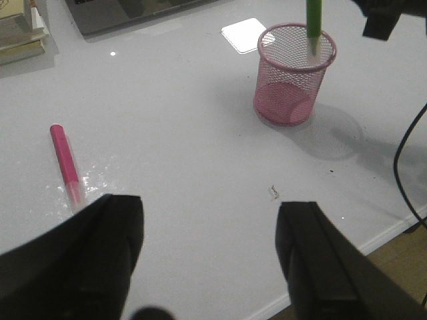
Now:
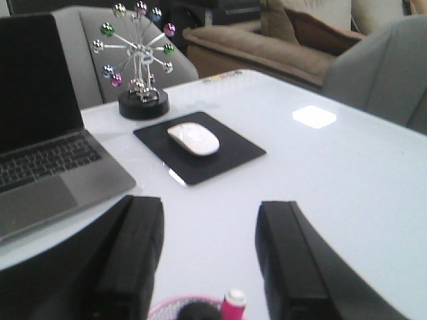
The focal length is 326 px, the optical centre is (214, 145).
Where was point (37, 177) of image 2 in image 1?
out of view
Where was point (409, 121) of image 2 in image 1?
out of view
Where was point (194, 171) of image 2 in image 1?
out of view
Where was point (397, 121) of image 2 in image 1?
out of view
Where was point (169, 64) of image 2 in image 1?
out of view
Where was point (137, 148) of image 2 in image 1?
out of view
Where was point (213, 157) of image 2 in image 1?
out of view
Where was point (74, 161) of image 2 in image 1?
out of view
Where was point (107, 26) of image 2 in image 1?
out of view
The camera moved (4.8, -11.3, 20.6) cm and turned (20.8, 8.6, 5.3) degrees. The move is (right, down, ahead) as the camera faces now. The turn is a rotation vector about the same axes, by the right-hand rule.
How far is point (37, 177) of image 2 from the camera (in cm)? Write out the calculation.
In image 1: out of view, so can't triangulate
Depth by eye ≈ 48.8 cm
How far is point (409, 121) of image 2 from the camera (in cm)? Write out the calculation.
In image 1: out of view, so can't triangulate
Depth by eye ≈ 88.9 cm
